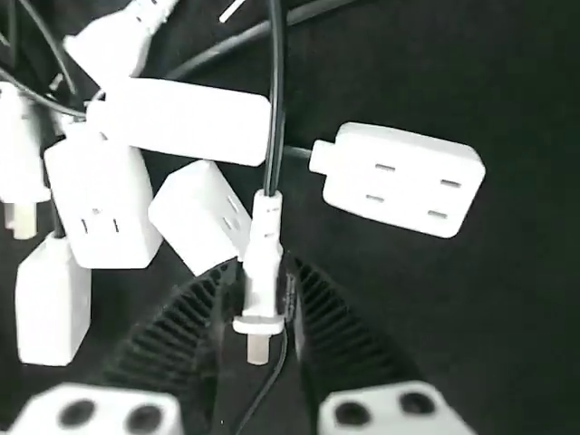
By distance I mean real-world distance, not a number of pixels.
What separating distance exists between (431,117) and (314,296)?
81 millimetres

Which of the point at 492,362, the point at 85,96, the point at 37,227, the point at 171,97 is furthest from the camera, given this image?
the point at 492,362

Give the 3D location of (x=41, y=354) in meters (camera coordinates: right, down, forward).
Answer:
(-0.101, 0.060, 0.171)

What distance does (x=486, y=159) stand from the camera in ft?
0.509

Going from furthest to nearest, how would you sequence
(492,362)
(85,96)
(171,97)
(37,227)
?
(492,362), (37,227), (85,96), (171,97)

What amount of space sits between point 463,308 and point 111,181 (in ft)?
0.530

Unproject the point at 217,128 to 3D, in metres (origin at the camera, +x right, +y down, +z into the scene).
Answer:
(-0.021, -0.026, 0.128)

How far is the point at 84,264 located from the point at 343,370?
117mm

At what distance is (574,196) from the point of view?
16.2 cm

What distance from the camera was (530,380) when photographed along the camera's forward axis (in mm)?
214

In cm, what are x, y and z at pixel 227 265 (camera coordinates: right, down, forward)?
(-1.7, 1.7, 12.6)

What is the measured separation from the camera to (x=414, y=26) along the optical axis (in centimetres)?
13.3

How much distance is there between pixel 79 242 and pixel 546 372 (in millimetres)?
230

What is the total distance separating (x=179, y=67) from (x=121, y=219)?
0.058 metres

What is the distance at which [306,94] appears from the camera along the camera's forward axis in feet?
0.478

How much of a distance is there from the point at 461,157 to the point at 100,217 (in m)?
0.127

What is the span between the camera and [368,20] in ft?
0.436

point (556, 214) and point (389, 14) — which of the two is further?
point (556, 214)

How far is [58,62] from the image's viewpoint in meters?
0.142

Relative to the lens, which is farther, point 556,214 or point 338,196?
point 556,214

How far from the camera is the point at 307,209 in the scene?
6.64 inches

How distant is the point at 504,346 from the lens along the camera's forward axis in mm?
203

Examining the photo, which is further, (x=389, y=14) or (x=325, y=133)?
(x=325, y=133)
